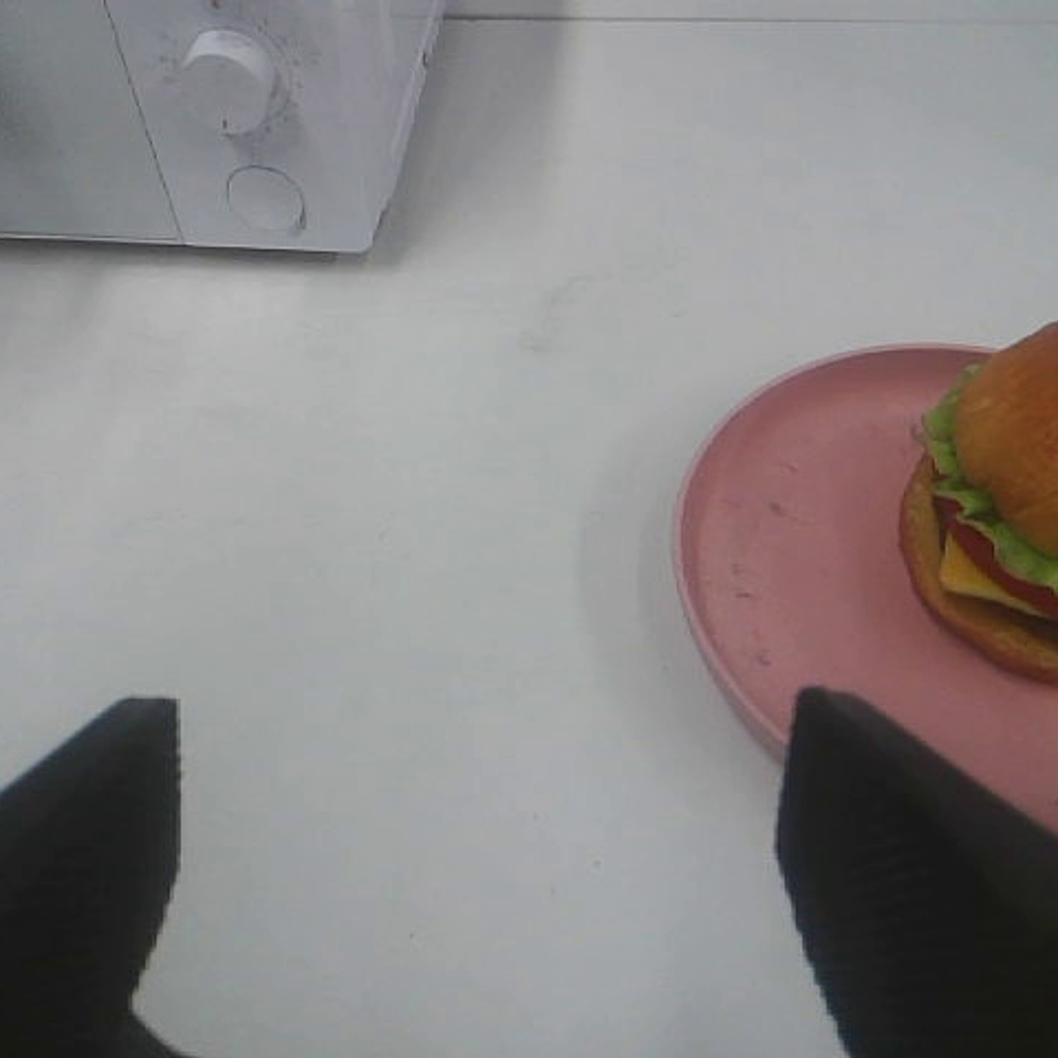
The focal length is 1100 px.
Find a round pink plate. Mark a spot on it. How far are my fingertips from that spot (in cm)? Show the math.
Where the fingertips would meet: pixel (481, 770), depth ≈ 12.0 cm
Round pink plate: pixel (810, 549), depth ≈ 41.6 cm
Forward = object depth − fingertip depth = 41.6 − 12.0 = 29.6 cm
Right of the fingertips ≈ 12.4 cm
Down from the fingertips ≈ -0.7 cm
Distance = √(forward² + right² + down²) = √(29.6² + 12.4² + (-0.7)²) = 32.1 cm
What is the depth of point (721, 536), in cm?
42.1
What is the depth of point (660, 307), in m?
0.51
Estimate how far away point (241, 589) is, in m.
0.42
